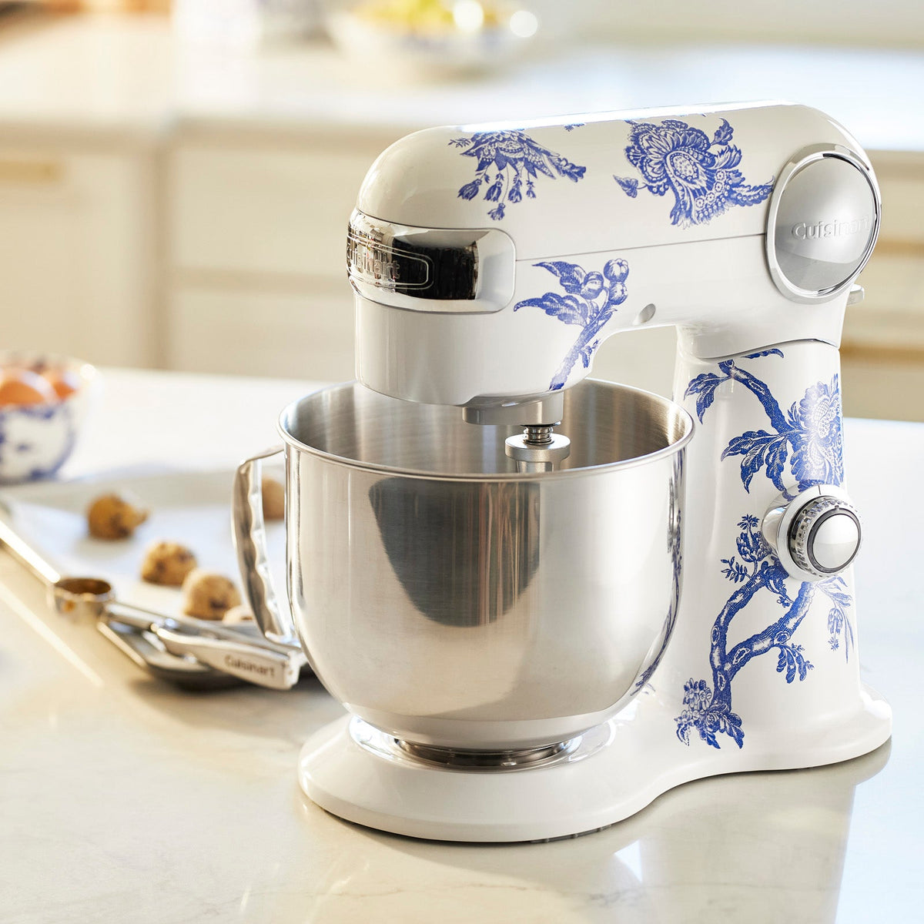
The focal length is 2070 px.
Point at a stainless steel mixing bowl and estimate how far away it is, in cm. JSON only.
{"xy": [482, 563], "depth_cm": 106.9}
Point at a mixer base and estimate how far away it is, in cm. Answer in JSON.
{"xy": [567, 781], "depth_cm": 113.9}
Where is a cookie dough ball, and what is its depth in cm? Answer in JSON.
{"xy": [115, 517], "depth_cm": 154.1}
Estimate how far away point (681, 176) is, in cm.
108.6
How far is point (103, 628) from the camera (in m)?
1.353
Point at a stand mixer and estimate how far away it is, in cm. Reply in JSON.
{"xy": [568, 491], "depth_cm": 106.3}
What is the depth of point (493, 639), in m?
1.081
